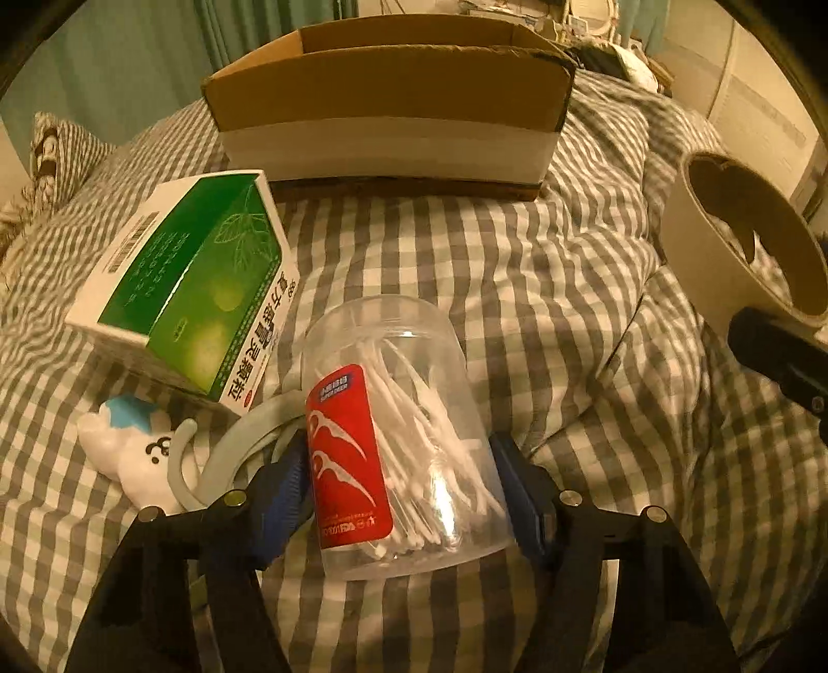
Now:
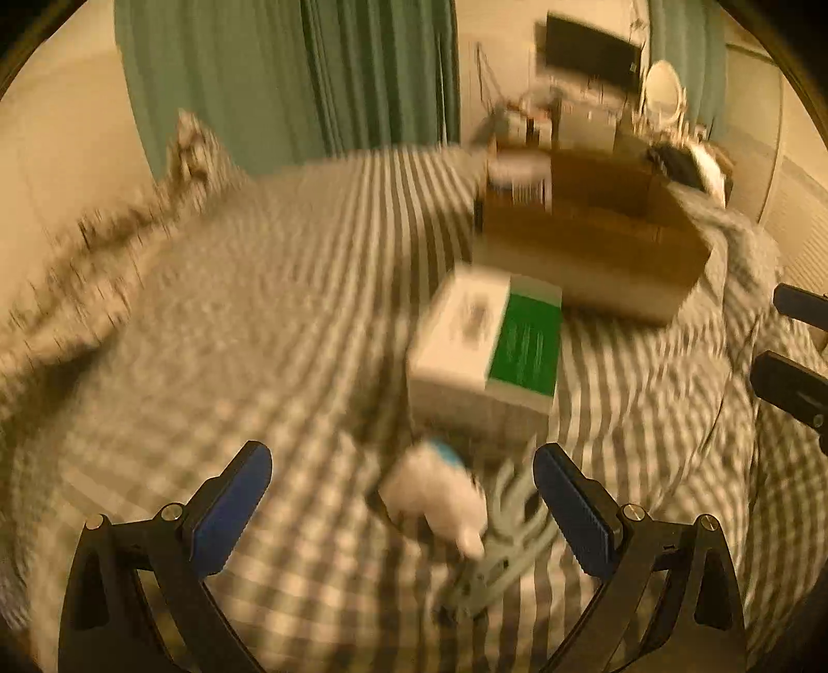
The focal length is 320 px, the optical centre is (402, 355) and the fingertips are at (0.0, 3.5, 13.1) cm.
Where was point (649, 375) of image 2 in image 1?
[490, 262]
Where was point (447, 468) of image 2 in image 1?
[115, 434]
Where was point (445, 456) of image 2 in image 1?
[117, 418]
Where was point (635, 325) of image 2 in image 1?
[468, 198]
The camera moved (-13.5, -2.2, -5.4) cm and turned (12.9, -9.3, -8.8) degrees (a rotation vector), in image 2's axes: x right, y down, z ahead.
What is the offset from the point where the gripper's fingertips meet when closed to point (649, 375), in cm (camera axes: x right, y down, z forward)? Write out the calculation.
Match in image 1: (490, 262)
Lens distortion: too large to triangulate
Depth ~ 21.3 cm
Right of the camera ~ 21.2 cm
Down from the camera ~ 1.7 cm
From the fingertips = (right, down, depth) - fingertips = (21.2, 1.7, 21.3) - (0.0, 3.5, 13.1) = (21.2, -1.8, 8.2) cm
Between the fingers? no
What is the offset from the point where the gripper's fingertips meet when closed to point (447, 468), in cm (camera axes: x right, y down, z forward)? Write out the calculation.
Match in image 1: (115, 434)
Lens distortion: too large to triangulate
Depth ~ 15.5 cm
Right of the camera ~ 2.3 cm
Down from the camera ~ 5.8 cm
From the fingertips = (right, down, depth) - fingertips = (2.3, 5.8, 15.5) - (0.0, 3.5, 13.1) = (2.3, 2.3, 2.4) cm
Between the fingers? no
